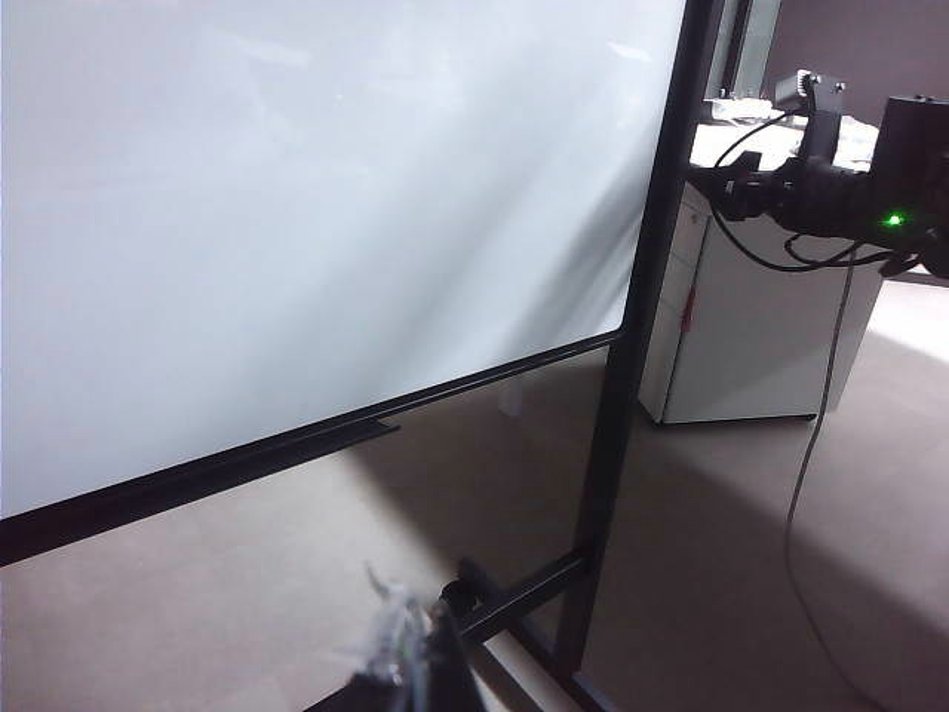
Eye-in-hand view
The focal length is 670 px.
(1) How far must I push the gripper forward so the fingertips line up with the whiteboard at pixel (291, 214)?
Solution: 36.9 centimetres.
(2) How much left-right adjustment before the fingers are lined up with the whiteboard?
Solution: Left by 12.3 centimetres.
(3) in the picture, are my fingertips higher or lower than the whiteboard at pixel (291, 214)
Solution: Lower.
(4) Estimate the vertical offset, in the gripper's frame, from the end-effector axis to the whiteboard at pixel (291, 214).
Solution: Down by 5.3 centimetres.
